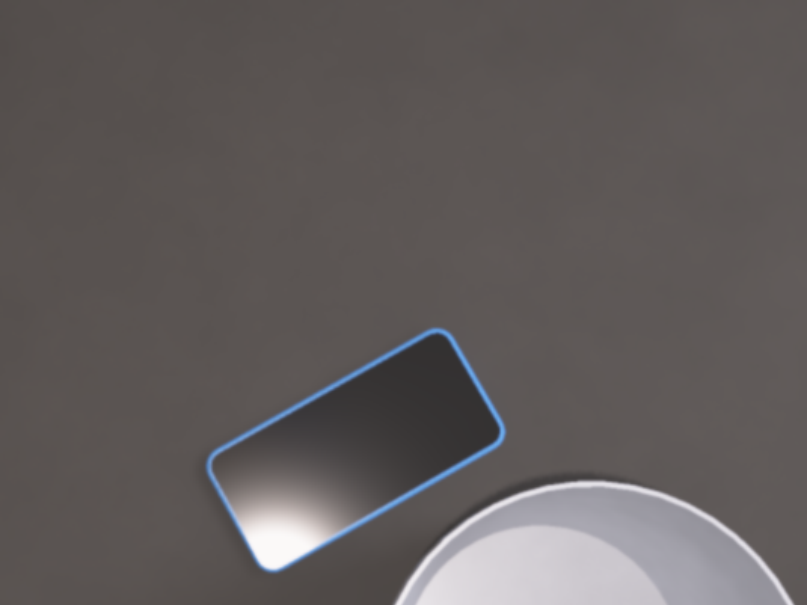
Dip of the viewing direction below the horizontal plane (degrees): 79
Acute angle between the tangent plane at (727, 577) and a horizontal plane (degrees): 86
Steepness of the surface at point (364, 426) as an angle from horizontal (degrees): 0
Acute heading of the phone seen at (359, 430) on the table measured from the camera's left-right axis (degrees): 30
